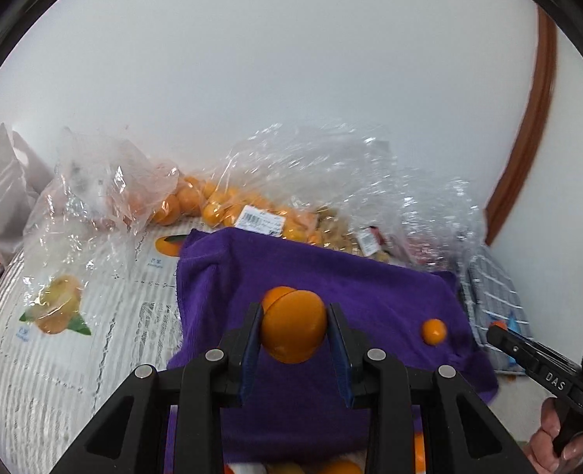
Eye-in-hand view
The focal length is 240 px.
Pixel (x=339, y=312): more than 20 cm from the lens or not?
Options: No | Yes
No
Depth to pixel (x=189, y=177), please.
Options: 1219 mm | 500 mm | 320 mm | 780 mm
320 mm
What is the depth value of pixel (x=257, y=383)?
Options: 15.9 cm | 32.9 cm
15.9 cm
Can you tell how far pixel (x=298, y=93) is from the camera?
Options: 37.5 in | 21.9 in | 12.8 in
12.8 in
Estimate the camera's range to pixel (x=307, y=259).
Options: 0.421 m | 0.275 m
0.275 m
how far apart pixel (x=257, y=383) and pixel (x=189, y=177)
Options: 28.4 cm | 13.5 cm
28.4 cm
